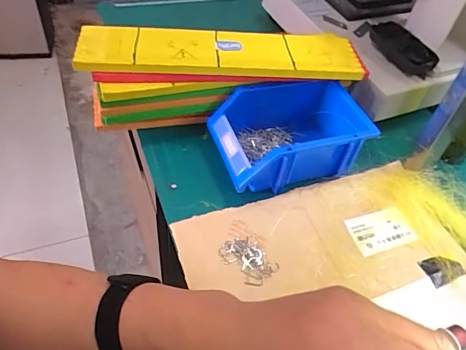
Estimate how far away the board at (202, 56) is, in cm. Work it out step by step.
Edge pixels: (75, 48), (360, 59)
Real size ≈ 36.2 cm
Apparent size = sqrt((360 - 75)^2 + (59 - 48)^2) = 285 px
Focal length ≈ 400 px
Depth = focal length * real size / apparent size = 400 * 36.2 / 285 = 50.8 cm
